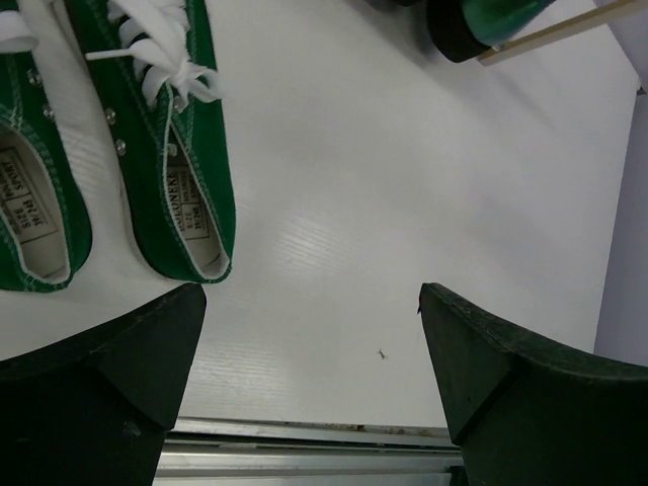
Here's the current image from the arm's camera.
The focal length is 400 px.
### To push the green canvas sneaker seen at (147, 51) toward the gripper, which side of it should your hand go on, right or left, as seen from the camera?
Left.

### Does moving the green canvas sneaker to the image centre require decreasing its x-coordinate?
No.

